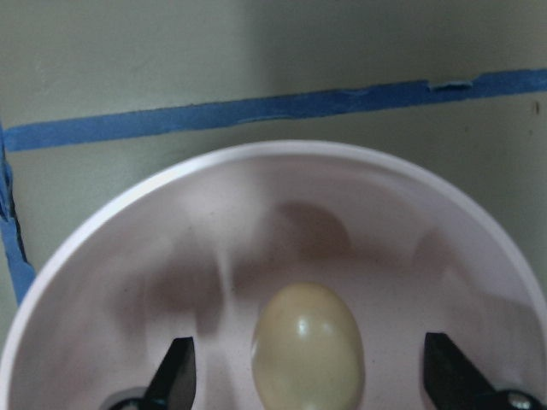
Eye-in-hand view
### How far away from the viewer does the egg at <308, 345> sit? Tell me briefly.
Looks like 0.145 m.

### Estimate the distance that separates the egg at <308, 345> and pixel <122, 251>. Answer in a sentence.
They're about 0.075 m apart.

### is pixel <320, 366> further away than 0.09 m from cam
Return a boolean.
true

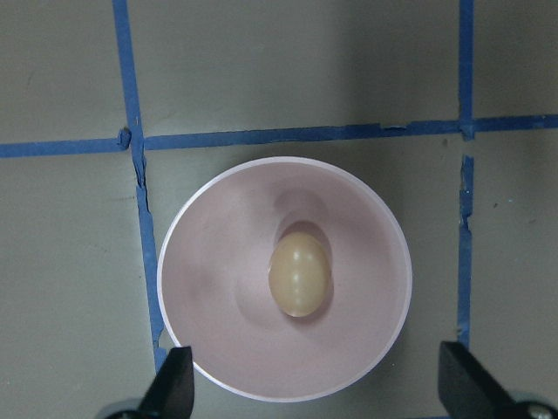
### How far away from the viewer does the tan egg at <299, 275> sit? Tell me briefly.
Looks like 0.244 m.

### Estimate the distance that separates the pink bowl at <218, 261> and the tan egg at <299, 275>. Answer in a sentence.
They're about 0.059 m apart.

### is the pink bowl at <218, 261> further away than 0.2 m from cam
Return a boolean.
true

